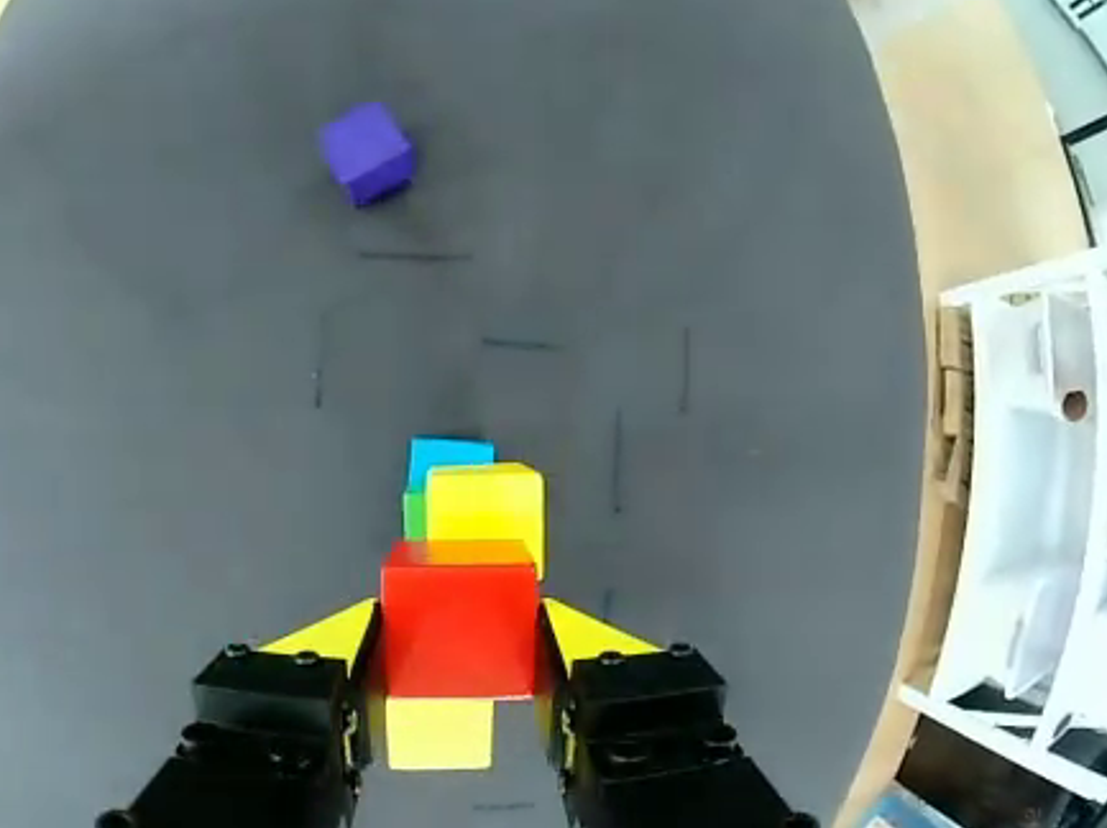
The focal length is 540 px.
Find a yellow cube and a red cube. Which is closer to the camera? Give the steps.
Yellow cube: at (487, 504), depth ≈ 13.8 cm
Red cube: at (461, 614), depth ≈ 9.7 cm
Comparison: 9.7 < 13.8
Closer to the camera: red cube
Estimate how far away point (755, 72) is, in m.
0.246
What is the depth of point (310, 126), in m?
0.226
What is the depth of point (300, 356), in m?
0.223
